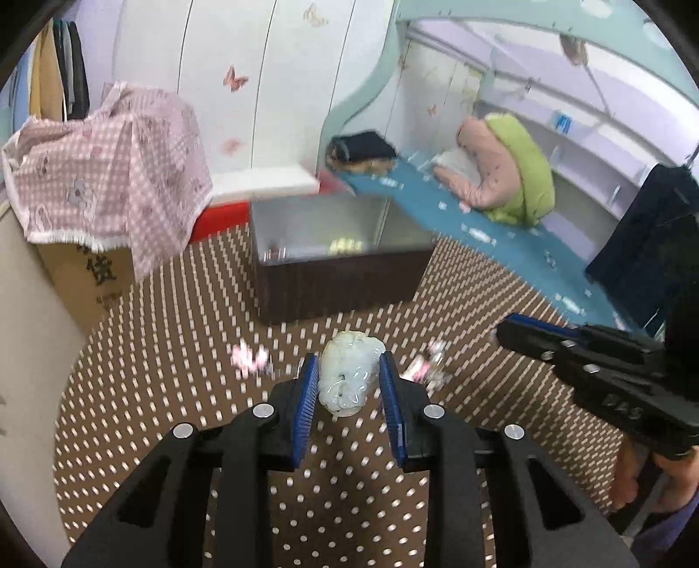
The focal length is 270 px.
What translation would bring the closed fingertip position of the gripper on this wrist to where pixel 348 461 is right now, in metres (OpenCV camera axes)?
(-0.001, 0.071, 0.016)

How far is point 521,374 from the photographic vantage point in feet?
0.704

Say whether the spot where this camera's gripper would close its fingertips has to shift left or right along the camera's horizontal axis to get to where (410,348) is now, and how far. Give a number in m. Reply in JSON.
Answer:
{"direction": "right", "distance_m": 0.050}

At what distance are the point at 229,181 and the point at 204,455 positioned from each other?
1331 mm

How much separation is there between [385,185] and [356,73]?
69.4 centimetres

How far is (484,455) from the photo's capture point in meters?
0.060

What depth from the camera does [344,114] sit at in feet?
4.143

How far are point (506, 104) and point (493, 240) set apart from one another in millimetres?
1219

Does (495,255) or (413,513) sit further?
(495,255)

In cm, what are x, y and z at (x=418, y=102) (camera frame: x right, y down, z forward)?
(43.3, -121.8, 137.9)

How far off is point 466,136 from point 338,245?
4.712 ft

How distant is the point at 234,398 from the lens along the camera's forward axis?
0.532ft

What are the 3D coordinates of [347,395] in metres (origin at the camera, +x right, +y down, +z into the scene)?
(-0.001, 0.047, 0.117)

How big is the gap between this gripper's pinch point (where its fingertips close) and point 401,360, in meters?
0.091

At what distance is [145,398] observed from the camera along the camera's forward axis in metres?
0.142

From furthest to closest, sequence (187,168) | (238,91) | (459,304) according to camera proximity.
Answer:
(238,91) > (187,168) > (459,304)

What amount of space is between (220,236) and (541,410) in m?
0.384

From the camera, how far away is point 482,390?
0.198m

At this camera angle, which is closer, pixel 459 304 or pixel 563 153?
pixel 459 304

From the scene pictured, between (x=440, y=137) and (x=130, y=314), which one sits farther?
(x=440, y=137)

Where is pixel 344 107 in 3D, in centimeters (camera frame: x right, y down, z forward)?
(-3.4, -101.7, 123.1)

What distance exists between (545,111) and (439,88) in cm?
73.2

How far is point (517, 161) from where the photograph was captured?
1085 mm

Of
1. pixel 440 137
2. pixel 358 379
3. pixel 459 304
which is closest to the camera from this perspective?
pixel 358 379

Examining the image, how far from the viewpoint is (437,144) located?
5.484 ft

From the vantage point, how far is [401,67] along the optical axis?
1.161m

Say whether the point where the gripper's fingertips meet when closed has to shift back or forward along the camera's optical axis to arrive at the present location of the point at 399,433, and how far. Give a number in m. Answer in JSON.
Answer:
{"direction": "back", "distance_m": 0.056}
